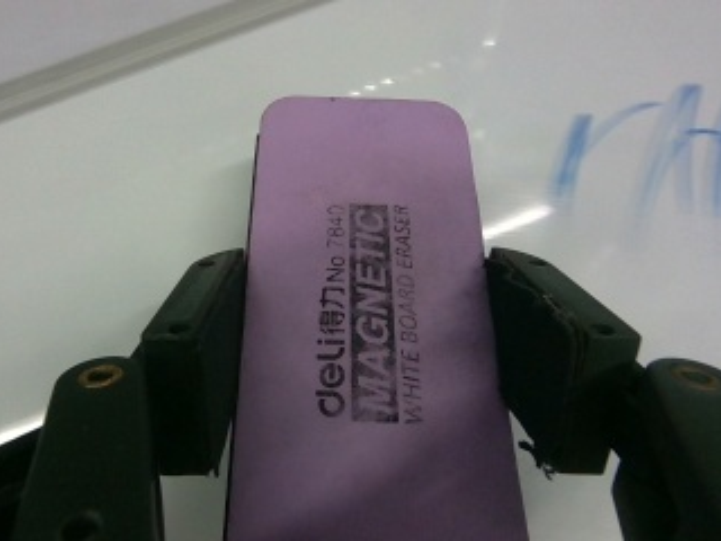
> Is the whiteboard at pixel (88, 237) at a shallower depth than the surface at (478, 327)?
No.
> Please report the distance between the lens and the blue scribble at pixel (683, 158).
Roughly 15.4 centimetres.
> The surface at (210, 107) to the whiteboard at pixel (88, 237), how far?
Roughly 5.9 centimetres.
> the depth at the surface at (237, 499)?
Roughly 7.3 centimetres.
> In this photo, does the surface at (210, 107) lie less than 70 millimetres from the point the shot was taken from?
No.
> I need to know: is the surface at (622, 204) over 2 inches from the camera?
Yes.
